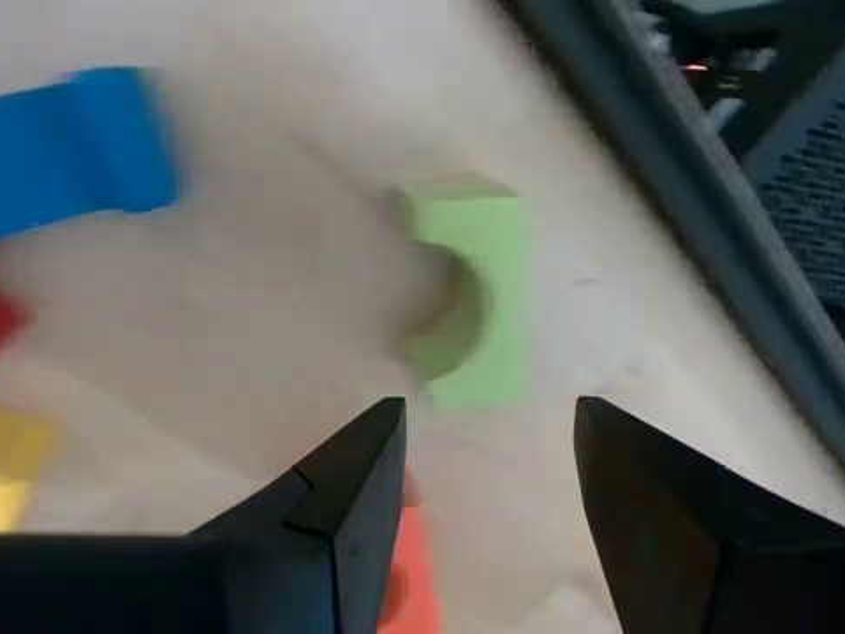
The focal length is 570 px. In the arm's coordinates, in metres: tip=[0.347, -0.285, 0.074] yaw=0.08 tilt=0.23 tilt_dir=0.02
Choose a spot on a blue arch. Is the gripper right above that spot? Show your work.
Blue arch: pixel (18, 161)
Spot straight below the gripper: (413, 290)
Offset right in the image ≈ -0.095 m
Offset up in the image ≈ 0.043 m
Image right, in the arm's axes = (cos(yaw), sin(yaw)) = (cos(0.08), sin(0.08)) = (0.997, 0.080)
Image up, in the arm's axes = (-sin(yaw), cos(yaw)) = (-0.080, 0.997)
Move = offset right * image right + offset up * image up = -0.095 * (0.997, 0.080) + 0.043 * (-0.080, 0.997) = (-0.098, 0.035) m
Goal = tip + move = (0.347, -0.285) + (-0.098, 0.035) = (0.249, -0.250) m
Distance to move = sqrt((-0.098)^2 + 0.035^2) = 0.104 m
Lined up (within 0.02 m)? 0.104 >= 0.02, so no
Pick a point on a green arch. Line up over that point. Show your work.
Green arch: pixel (467, 300)
Spot straight below the gripper: (413, 290)
Offset right in the image ≈ 0.015 m
Offset up in the image ≈ -0.001 m
Image right, in the arm's axes = (cos(yaw), sin(yaw)) = (cos(0.08), sin(0.08)) = (0.997, 0.080)
Image up, in the arm's axes = (-sin(yaw), cos(yaw)) = (-0.080, 0.997)
Move = offset right * image right + offset up * image up = 0.015 * (0.997, 0.080) + (-0.001) * (-0.080, 0.997) = (0.015, 0.000) m
Goal = tip + move = (0.347, -0.285) + (0.015, 0.000) = (0.362, -0.285) m
Distance to move = sqrt(0.015^2 + 0.000^2) = 0.015 m
Lined up before moving (within 0.02 m)? 0.015 < 0.02, so yes
